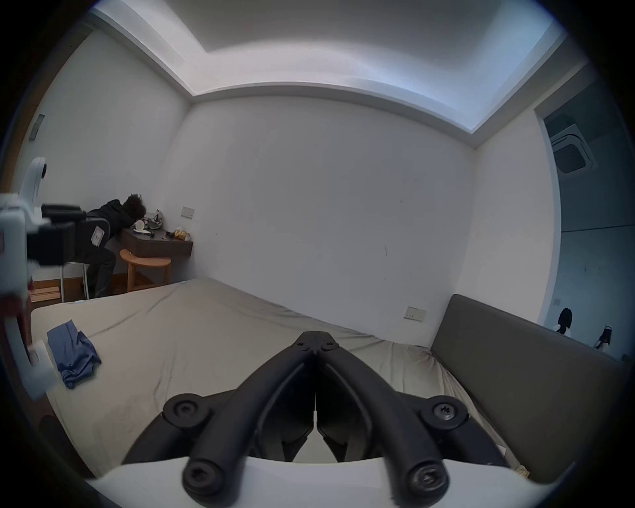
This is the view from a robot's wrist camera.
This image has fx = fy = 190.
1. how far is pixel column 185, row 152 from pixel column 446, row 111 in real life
approx. 8.8 feet
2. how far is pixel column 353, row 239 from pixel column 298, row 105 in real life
approx. 4.4 feet
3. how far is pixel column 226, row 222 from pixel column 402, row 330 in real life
approx. 5.6 feet
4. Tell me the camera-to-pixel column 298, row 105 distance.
approx. 4.5 feet
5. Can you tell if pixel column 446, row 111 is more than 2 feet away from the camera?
yes
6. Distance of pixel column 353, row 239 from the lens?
approx. 4.4 feet
